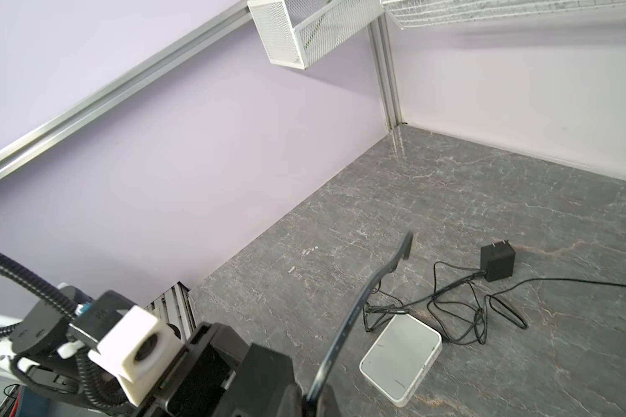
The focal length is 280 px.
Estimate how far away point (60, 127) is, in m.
0.471
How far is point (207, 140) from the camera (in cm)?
60.9
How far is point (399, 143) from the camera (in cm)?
73.1
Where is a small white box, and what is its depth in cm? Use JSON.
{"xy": [398, 361], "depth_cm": 37.8}
